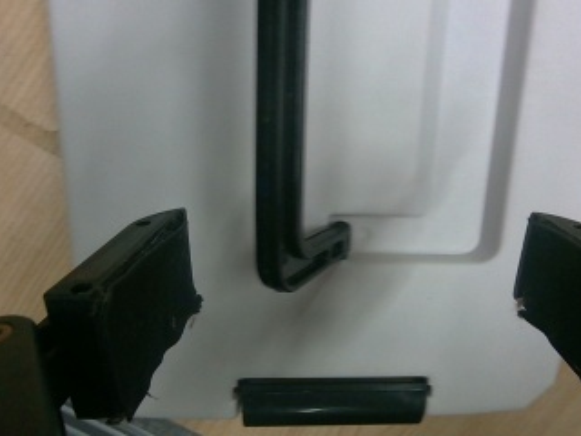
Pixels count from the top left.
(1) From where this photo was taken, how far away is the spot at pixel [345, 258]?
(a) 5 in
(b) 3 in
Solution: a
(2) Compare the depth of the spot at pixel [233, 64] and the spot at pixel [565, 291]. Which is farther?
(a) the spot at pixel [233, 64]
(b) the spot at pixel [565, 291]
Solution: a
(3) How far from the camera would you say the spot at pixel [89, 77] is?
(a) 1 in
(b) 3 in
(c) 5 in
Solution: c
(4) The spot at pixel [360, 195] closer than 2 in to the lens?
(a) No
(b) Yes
Solution: a
(5) camera to the spot at pixel [265, 278] distance pls
(a) 6 in
(b) 4 in
Solution: b
